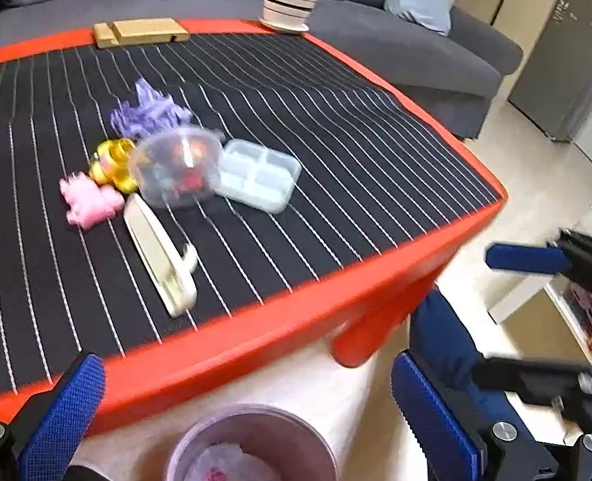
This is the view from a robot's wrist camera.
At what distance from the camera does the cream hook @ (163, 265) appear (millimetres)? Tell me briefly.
176 mm from the camera.
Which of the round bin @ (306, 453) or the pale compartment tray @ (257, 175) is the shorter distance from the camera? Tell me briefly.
Looks like the pale compartment tray.
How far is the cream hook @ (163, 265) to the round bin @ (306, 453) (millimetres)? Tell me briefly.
~380 mm
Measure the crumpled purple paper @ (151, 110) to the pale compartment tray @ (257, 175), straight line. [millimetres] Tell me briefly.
Best guess: 91 mm.
